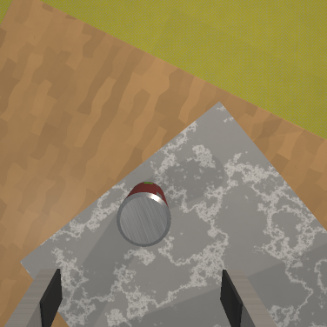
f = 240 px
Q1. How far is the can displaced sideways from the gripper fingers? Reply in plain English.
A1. It comes to 0.3 centimeters right.

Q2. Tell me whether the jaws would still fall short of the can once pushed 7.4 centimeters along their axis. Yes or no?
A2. yes

